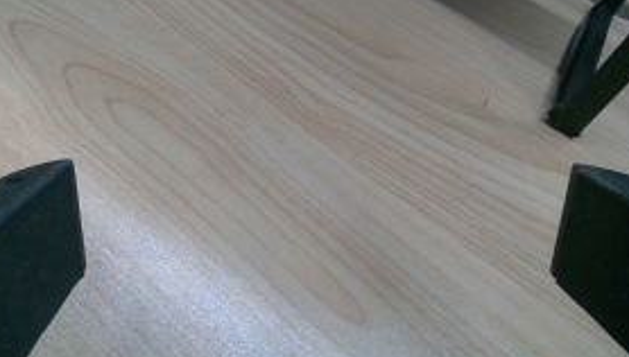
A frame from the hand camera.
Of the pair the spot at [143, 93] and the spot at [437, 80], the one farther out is the spot at [437, 80].
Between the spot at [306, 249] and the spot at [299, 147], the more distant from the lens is the spot at [299, 147].
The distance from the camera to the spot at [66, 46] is 10 inches.
